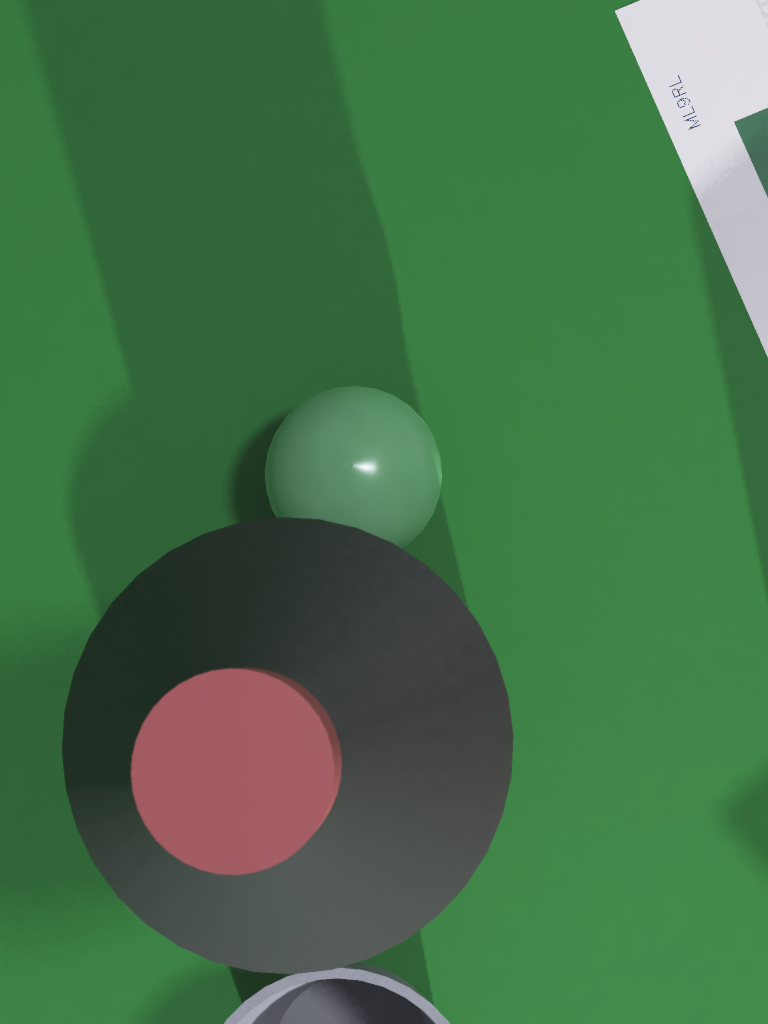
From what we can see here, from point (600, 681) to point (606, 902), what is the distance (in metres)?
0.072

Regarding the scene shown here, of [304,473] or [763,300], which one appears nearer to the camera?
[304,473]

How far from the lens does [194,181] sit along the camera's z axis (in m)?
0.570

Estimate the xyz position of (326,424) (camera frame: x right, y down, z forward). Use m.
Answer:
(-0.018, -0.027, 0.507)

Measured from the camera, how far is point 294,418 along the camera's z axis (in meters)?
0.517

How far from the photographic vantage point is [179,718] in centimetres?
24.3

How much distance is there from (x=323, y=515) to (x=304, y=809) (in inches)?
10.57

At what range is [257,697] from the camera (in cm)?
24.3

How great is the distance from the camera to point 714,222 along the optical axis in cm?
56.1

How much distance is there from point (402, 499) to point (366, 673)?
0.229 meters

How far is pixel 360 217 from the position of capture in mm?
566

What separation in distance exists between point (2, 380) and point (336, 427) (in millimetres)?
133

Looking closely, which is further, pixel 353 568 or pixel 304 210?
pixel 304 210

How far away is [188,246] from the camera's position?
568 mm

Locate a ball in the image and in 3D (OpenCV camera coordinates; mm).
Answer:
(356, 464), at (-8, -14, 502)

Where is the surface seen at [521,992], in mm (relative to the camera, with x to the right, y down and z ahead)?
(45, 158, 542)

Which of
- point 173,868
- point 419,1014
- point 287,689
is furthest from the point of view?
point 419,1014

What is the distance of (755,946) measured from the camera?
54.0 centimetres
